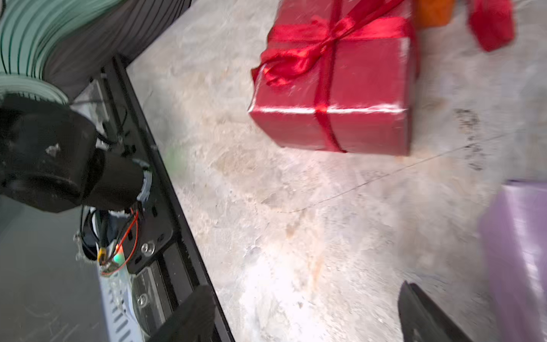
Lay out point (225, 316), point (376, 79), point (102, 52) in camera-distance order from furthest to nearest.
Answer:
point (102, 52) → point (225, 316) → point (376, 79)

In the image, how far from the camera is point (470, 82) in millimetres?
224

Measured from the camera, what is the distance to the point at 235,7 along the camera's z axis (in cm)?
41.9

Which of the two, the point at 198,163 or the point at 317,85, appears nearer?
the point at 317,85

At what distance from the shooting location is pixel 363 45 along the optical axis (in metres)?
0.198

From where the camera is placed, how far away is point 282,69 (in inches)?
8.71

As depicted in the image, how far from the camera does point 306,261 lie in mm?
242

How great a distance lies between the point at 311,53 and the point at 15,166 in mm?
253

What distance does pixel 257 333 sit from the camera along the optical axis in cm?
24.3

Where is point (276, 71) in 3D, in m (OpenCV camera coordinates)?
(0.004, -0.083, 0.223)

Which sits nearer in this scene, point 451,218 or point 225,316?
point 451,218

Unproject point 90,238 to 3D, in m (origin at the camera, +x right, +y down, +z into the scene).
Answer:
(-0.220, 0.074, 0.345)

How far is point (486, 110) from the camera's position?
212 millimetres

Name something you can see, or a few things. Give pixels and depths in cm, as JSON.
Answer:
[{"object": "bare table", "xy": [324, 223], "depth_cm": 24.5}]

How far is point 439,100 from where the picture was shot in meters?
0.232

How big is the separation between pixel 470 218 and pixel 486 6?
7.03 inches

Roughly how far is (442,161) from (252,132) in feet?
0.681

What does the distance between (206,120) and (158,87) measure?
0.137 m
